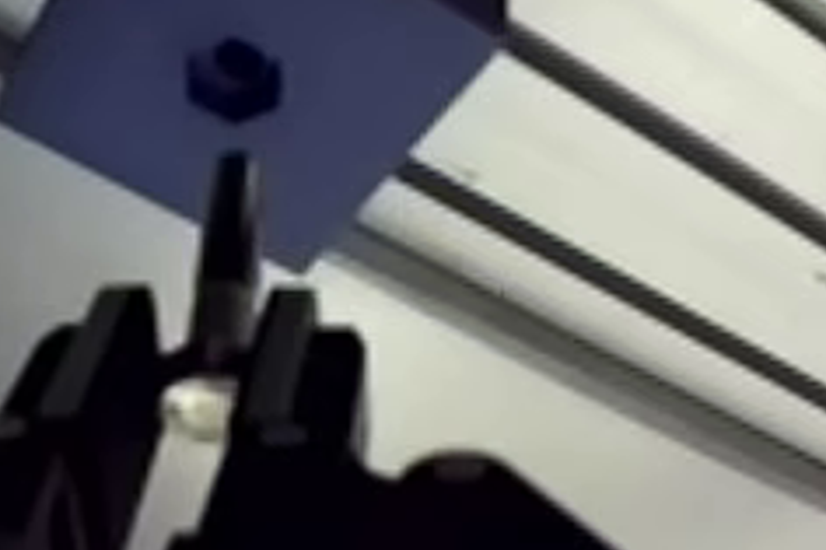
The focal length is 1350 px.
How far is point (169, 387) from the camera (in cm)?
16.9
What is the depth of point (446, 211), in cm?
36.6
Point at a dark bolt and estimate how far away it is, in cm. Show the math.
Pixel: (229, 68)
Edge pixels: (187, 78), (281, 78)
Size in the image = 281 - 187 = 94 px
Real size ≈ 1.8 cm
Depth = focal length · real size / size in the image = 1350 · 1.8 / 94 = 25.9 cm
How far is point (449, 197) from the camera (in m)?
0.367
